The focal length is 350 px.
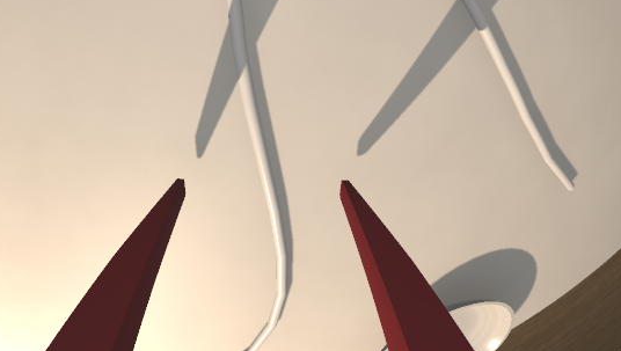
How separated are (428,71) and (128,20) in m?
0.14

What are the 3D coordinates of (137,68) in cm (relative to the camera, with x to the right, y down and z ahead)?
(-7.6, -4.7, 13.6)

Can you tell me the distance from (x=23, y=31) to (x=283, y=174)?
150mm

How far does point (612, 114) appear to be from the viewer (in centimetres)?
18.7

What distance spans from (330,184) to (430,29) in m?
0.09

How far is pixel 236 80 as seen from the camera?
14.6 centimetres

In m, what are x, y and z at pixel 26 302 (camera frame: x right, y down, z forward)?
(-0.223, 0.110, 0.202)

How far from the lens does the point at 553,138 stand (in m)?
0.19

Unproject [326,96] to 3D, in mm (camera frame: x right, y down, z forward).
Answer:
(7, -35, 156)

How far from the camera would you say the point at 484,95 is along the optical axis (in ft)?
0.54

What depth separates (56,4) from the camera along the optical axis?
0.11m

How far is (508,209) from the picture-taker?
207 mm

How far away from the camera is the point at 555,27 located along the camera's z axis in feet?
0.50

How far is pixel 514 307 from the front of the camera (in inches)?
10.69

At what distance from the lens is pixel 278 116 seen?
0.515 feet
